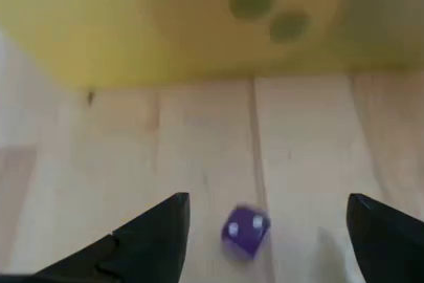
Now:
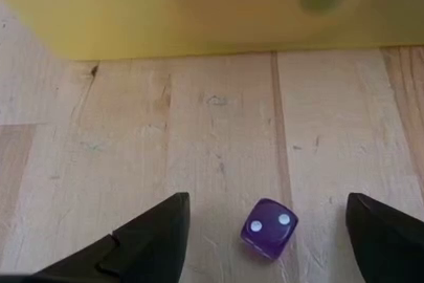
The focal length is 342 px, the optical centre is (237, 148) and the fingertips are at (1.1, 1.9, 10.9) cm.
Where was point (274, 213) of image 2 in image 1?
[250, 216]
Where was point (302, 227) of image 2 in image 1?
[276, 229]
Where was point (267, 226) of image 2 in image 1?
[243, 228]
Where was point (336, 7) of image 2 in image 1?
[301, 37]
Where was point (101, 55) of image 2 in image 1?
[97, 81]
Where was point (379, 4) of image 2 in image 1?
[340, 32]
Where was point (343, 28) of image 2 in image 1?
[310, 55]
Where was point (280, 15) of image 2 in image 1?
[253, 45]
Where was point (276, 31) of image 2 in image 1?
[251, 59]
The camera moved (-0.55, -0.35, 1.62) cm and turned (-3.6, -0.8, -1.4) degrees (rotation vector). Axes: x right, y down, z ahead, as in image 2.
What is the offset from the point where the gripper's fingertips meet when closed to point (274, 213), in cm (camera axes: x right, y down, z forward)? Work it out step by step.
In image 1: (250, 216)
Lens distortion: small
With the camera's turn undone = (250, 216) rotated by (3.6, 0.8, 1.4) degrees = (253, 194)
Parallax in x = 253 - 274 = -21 px
Pixels from centre = 253 - 237 = 16 px
Depth = (focal length * move right - pixels from centre * move ahead) / parallax = (342 * (-0.55) - 16 * 1.62) / (-21) = (-188.1 - 25.92) / (-21) = -214.02 / (-21) = 10.2 cm
Right of the camera = (x - centre x) * depth / focal length = (274 - 237) * 10.2 / 342 = 1.1 cm
Down from the camera = (y - centre y) * depth / focal length = (213 - 148) * 10.2 / 342 = 1.9 cm
From the fingertips = (right, down, depth) - fingertips = (1.1, 1.9, 10.2) - (1.1, 1.9, 10.9) = (0.0, 0.0, -0.7) cm
Is that point where the fingertips would close? yes
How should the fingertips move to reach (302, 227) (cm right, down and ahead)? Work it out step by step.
In image 1: (276, 229)
Lens distortion: small
With the camera's turn undone = (276, 229) rotated by (3.6, 0.8, 1.4) degrees = (279, 208)
Parallax in x = 279 - 302 = -23 px
Pixels from centre = 279 - 237 = 42 px
Depth = (focal length * move right - pixels from centre * move ahead) / parallax = (342 * (-0.55) - 42 * 1.62) / (-23) = (-188.1 - 68.04) / (-23) = -256.14 / (-23) = 11.1 cm
Right of the camera = (x - centre x) * depth / focal length = (302 - 237) * 11.1 / 342 = 2.1 cm
Down from the camera = (y - centre y) * depth / focal length = (227 - 148) * 11.1 / 342 = 2.6 cm
From the fingertips = (right, down, depth) - fingertips = (2.1, 2.6, 11.1) - (1.1, 1.9, 10.9) = (1.0, 0.7, 0.2) cm
Is that point where the fingertips would close? yes
